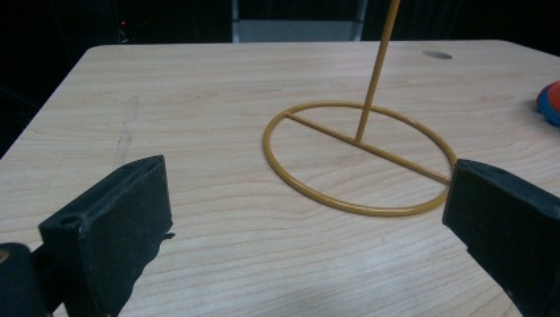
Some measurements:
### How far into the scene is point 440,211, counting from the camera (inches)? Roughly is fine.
7 in

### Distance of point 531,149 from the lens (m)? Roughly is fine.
0.26 m

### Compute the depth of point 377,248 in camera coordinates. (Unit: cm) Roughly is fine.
16 cm

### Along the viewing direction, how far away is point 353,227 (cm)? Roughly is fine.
17 cm

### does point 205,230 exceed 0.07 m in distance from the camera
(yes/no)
Yes

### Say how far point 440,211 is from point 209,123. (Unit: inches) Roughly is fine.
8 in

